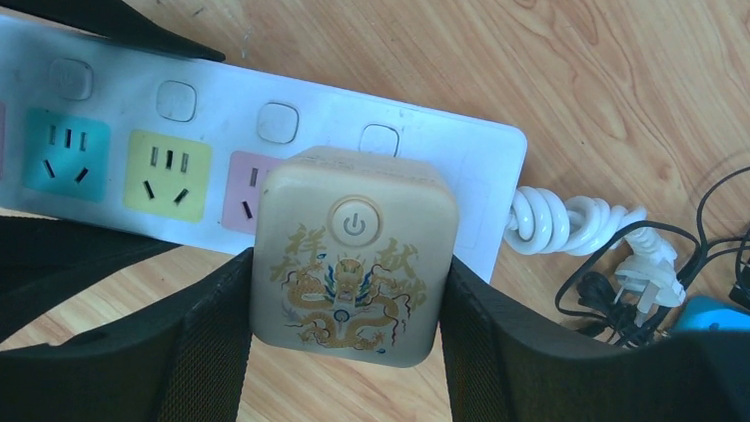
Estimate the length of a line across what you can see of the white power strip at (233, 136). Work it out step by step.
True size ≈ 7.5 cm
Edges: (209, 248), (248, 70)
Apparent size = sqrt((248 - 209)^2 + (248 - 70)^2) = 182 px
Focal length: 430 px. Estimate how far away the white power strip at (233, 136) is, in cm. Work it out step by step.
Distance = focal length * true size / apparent size = 430 * 7.5 / 182 = 17.7 cm
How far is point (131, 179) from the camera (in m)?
0.175
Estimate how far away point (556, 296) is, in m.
0.246
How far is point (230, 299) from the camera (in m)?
0.112
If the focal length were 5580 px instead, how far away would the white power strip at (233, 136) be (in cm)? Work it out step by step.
Distance = focal length * true size / apparent size = 5580 * 7.5 / 182 = 229.9 cm
